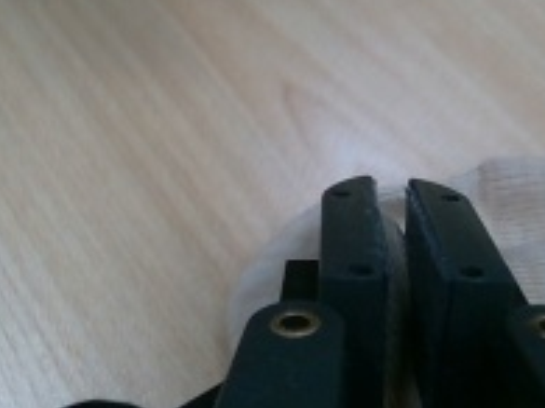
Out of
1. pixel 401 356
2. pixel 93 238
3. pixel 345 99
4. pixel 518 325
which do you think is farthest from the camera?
pixel 345 99

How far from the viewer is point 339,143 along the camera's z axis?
0.152 m

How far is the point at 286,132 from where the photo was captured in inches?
6.06

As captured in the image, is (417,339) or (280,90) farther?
(280,90)

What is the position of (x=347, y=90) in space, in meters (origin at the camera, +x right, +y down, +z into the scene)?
(0.020, -0.030, 0.162)

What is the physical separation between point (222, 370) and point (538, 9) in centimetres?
14.2

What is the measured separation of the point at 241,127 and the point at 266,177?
0.017 meters

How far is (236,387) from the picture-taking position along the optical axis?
0.058m

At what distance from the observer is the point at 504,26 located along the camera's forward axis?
17.5cm

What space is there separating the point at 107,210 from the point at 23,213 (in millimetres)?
18

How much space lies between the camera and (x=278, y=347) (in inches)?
2.50

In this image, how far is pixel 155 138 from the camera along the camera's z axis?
0.153 meters

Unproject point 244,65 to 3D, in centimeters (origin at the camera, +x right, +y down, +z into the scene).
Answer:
(-0.7, -3.7, 16.6)

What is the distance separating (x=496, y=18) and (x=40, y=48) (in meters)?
0.129

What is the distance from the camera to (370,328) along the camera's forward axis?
73mm

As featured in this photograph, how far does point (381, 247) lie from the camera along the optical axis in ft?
0.260

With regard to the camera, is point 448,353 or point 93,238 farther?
point 93,238

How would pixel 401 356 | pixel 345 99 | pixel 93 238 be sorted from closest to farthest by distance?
pixel 401 356, pixel 93 238, pixel 345 99

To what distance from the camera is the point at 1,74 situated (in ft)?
0.535

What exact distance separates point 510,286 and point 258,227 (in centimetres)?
7.7

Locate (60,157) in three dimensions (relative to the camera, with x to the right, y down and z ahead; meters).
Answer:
(-0.049, -0.011, 0.150)

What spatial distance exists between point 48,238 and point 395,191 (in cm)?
7.7
